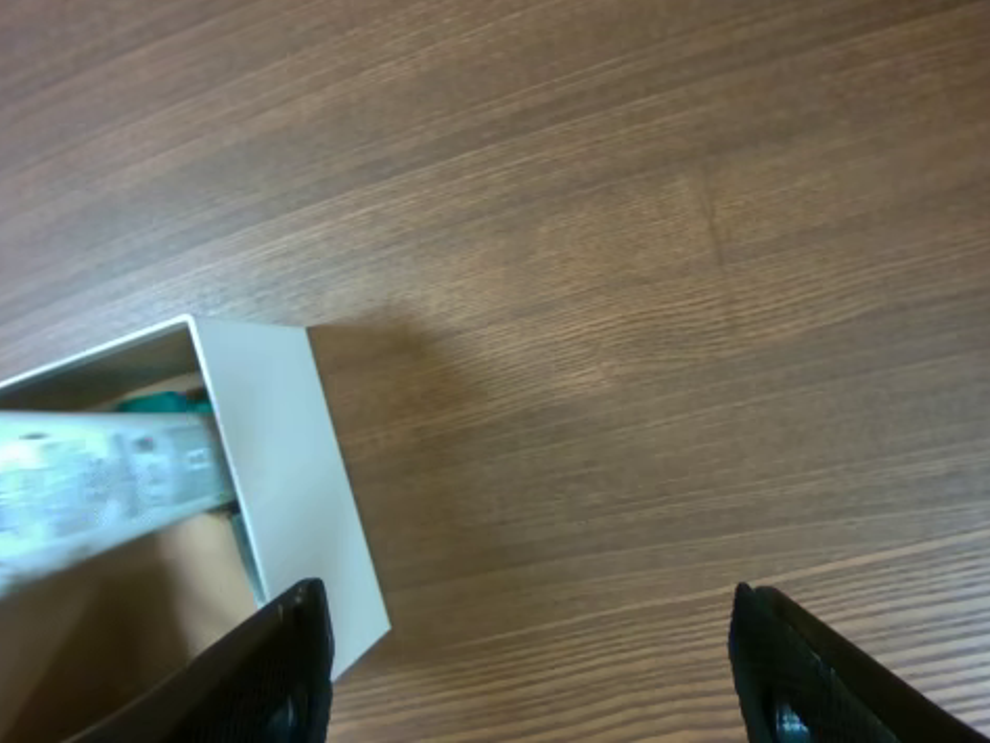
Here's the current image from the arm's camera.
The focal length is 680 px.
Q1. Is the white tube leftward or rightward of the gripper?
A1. Going by the photo, left.

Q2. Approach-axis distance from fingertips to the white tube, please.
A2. 4.9 in more.

